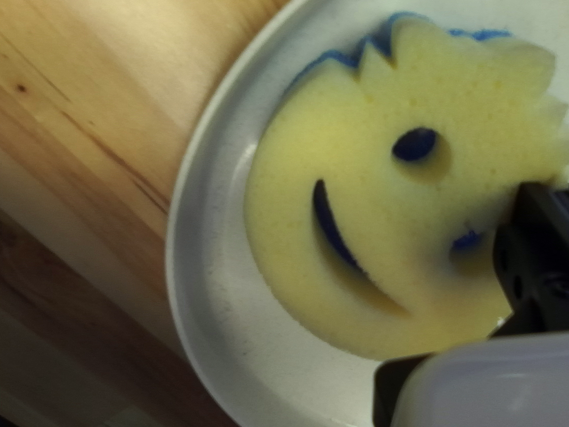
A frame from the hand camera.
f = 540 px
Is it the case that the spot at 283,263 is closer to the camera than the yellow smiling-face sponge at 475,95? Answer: No.
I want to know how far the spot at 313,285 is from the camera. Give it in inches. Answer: ~6.7 inches.
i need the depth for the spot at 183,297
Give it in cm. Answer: ~19.3 centimetres.
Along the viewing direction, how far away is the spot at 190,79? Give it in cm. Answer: ~17.8 centimetres.
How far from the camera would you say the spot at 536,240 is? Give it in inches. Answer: ~5.2 inches.
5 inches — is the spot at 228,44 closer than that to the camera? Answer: No.
